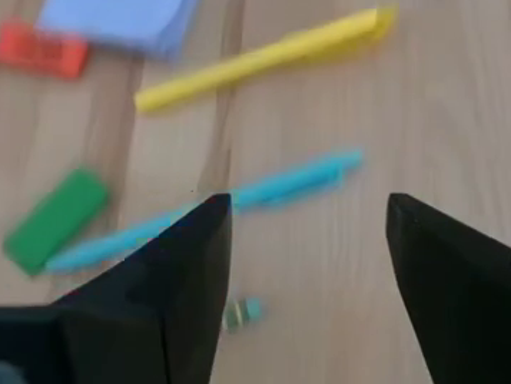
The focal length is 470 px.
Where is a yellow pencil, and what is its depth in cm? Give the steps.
Location: (358, 29)
Edges: (134, 101), (395, 18)
Apparent span = √((395 − 134)² + (101 − 18)²) = 274 px
Physical span ≈ 13.5 cm
Depth = focal length × physical span / apparent span = 470 × 13.5 / 274 = 23.2 cm
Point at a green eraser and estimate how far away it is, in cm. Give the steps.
Location: (76, 201)
Edges: (15, 261), (98, 177)
Apparent span = √((98 − 15)² + (261 − 177)²) = 118 px
Physical span ≈ 4.8 cm
Depth = focal length × physical span / apparent span = 470 × 4.8 / 118 = 19.1 cm
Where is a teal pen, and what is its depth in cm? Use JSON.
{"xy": [317, 176], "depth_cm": 20.8}
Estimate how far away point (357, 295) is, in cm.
19.5
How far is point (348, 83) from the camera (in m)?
0.227
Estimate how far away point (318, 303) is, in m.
0.194
